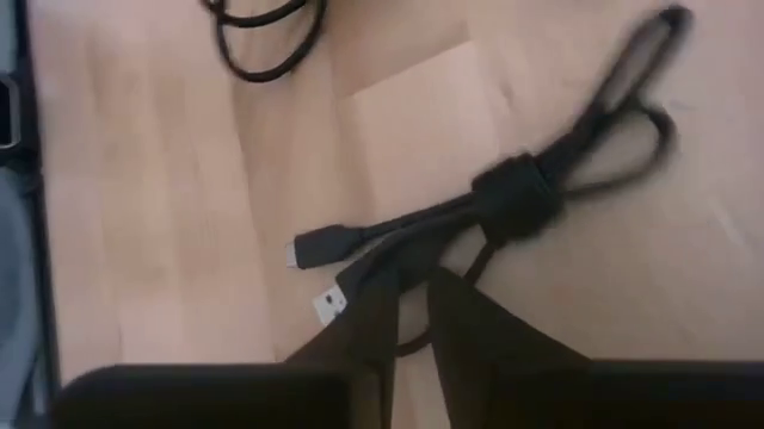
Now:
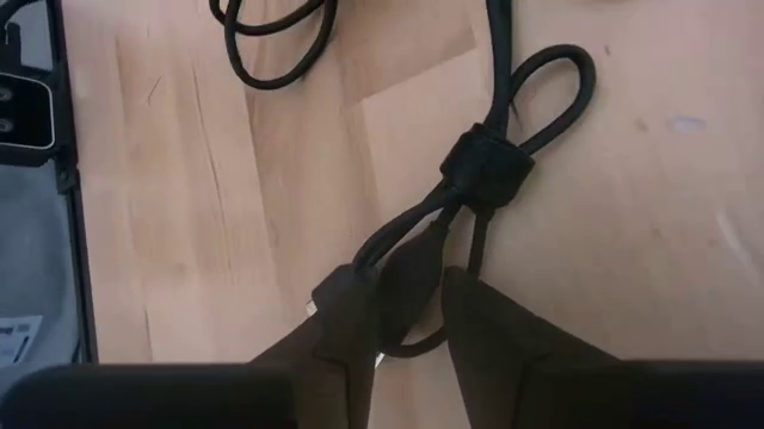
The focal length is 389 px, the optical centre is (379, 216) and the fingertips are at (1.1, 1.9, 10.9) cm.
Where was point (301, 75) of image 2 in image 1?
[290, 69]
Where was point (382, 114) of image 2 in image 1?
[376, 108]
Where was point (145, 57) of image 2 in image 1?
[120, 57]
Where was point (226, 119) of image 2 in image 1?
[209, 116]
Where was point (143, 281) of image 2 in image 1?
[117, 289]
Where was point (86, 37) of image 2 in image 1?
[54, 34]
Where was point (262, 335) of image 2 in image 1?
[247, 339]
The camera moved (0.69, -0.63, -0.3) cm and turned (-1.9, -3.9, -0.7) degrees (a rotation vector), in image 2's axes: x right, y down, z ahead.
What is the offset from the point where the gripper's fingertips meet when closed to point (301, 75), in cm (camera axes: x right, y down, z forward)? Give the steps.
Match in image 1: (290, 69)
Lens distortion: small
Without the rotation = (290, 69) rotated by (1.9, 3.9, 0.7) degrees = (318, 55)
Disparity in y = 55 - 75 = -20 px
Pixels from centre = 55 - 216 = -161 px
Depth = (focal length * move down - pixels from centre * move ahead) / disparity = (389 * (-0.63) - (-161) * (-0.3)) / (-20) = (-245.07 - 48.3) / (-20) = -293.37 / (-20) = 14.7 cm
Right of the camera = (x - centre x) * depth / focal length = (301 - 379) * 14.7 / 389 = -2.9 cm
Down from the camera = (y - centre y) * depth / focal length = (75 - 216) * 14.7 / 389 = -5.3 cm
Offset = (right, down, depth) - fingertips = (-2.9, -5.3, 14.7) - (1.1, 1.9, 10.9) = (-4.0, -7.2, 3.8) cm
Between the fingers? no
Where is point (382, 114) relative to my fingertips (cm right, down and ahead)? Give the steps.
Match in image 1: (376, 108)
Lens distortion: small
Without the rotation = (376, 108) rotated by (1.9, 3.9, 0.7) degrees = (404, 94)
Disparity in x = 404 - 382 = 22 px
Pixels from centre = 404 - 379 = 25 px
Depth = (focal length * move right - pixels from centre * move ahead) / disparity = (389 * 0.69 - 25 * (-0.3)) / 22 = (268.41 - (-7.5)) / 22 = 275.91 / 22 = 12.5 cm
Right of the camera = (x - centre x) * depth / focal length = (382 - 379) * 12.5 / 389 = 0.1 cm
Down from the camera = (y - centre y) * depth / focal length = (114 - 216) * 12.5 / 389 = -3.3 cm
Offset = (right, down, depth) - fingertips = (0.1, -3.3, 12.5) - (1.1, 1.9, 10.9) = (-1.0, -5.2, 1.6) cm
Between the fingers? no
